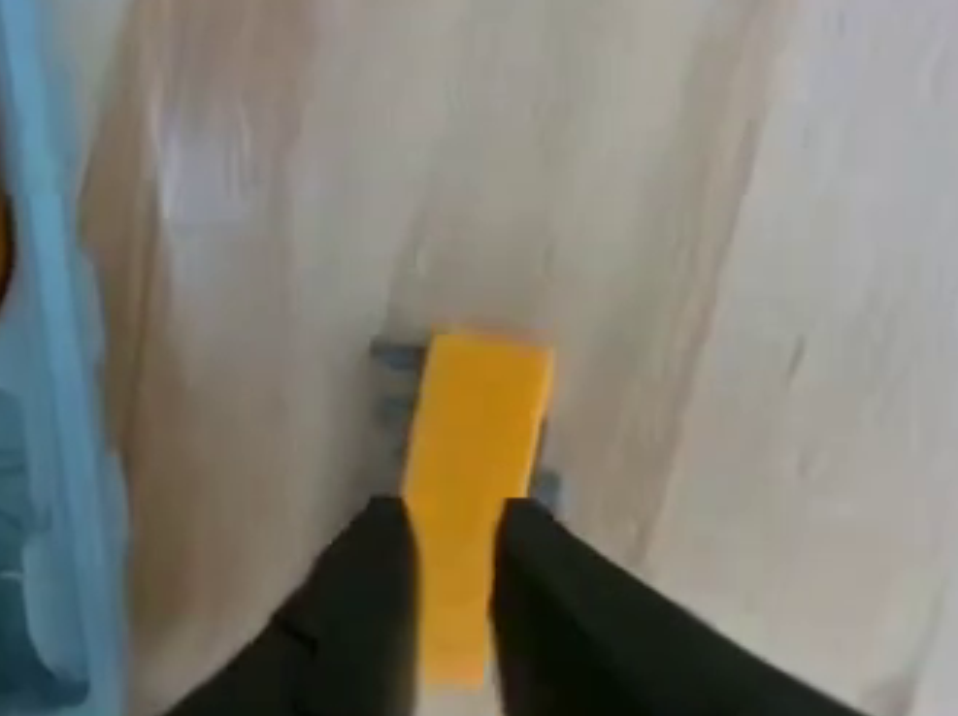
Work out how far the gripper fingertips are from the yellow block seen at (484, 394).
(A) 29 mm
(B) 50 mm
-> (A) 29 mm
